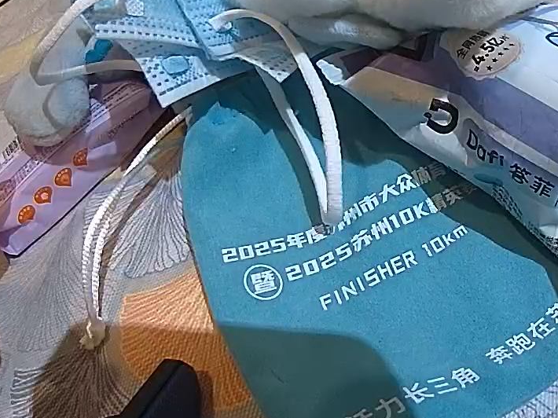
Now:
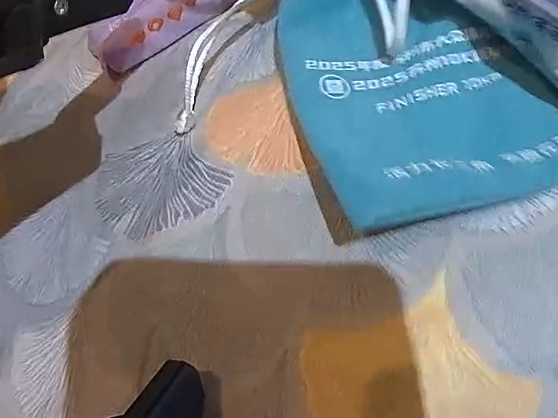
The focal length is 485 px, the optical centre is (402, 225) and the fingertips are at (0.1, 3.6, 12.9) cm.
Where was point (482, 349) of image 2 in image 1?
out of view
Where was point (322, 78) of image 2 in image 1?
[246, 272]
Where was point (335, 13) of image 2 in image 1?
[251, 164]
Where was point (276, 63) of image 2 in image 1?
[188, 245]
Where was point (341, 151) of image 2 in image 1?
[283, 385]
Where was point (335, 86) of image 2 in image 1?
[265, 282]
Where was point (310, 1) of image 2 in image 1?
[217, 153]
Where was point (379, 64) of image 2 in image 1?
[315, 236]
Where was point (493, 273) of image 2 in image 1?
out of view
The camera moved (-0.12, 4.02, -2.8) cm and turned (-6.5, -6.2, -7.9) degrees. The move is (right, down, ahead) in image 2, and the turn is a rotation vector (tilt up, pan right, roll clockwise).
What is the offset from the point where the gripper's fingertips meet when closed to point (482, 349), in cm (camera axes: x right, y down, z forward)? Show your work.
Match in image 1: out of view, so can't triangulate
Depth ≈ 11.3 cm
Right of the camera = (x − centre x) × depth / focal length = (482 − 402) × 11.3 / 485 = 1.9 cm
Down from the camera = (y − centre y) × depth / focal length = (349 − 225) × 11.3 / 485 = 2.9 cm
From the fingertips = (right, down, depth) − fingertips = (1.9, 2.9, 11.3) − (0.1, 3.6, 12.9) = (1.8, -0.7, -1.6) cm
Between the fingers? maybe
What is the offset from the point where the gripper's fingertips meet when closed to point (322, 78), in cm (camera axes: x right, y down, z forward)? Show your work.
Match in image 1: (246, 272)
Lens distortion: small
Corrected for the turn = (246, 272) rotated by (6.5, 6.2, 7.9) degrees = (301, 199)
Shift in y = 199 − 78 = 121 px
Pixels from centre = 199 − 225 = -26 px
Depth = (focal length × move down − pixels from centre × move ahead) / shift = (485 × 4.02 − (-26) × (-2.8)) / 121 = (1949.7 − 72.8) / 121 = 1876.9 / 121 = 15.5 cm
Right of the camera ≈ -2.7 cm
Down from the camera ≈ -4.9 cm
From the fingertips = (right, down, depth) − fingertips = (-2.7, -4.9, 15.5) − (0.1, 3.6, 12.9) = (-2.8, -8.5, 2.6) cm
Between the fingers? no
